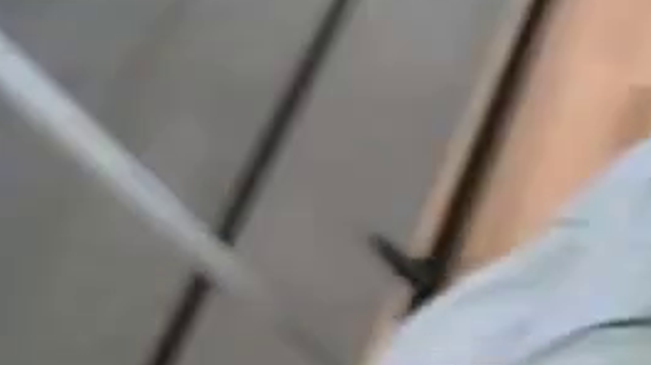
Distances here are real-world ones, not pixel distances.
**Please compute the straight-line distance between the spot at pixel <472, 277> and the spot at pixel <467, 28>.**
1.48 metres

**Okay, the spot at pixel <413, 299> versus the spot at pixel <324, 102>: which one's closer to the camera?**
the spot at pixel <413, 299>

**What's the range from the camera to the spot at pixel <472, 277>?**
0.62 metres

**What's the as-the-crow-flies distance from the spot at pixel <324, 102> to the spot at pixel <50, 321>?**
0.89 metres

**distance from camera to the spot at pixel <467, 28>?**
2.01 metres

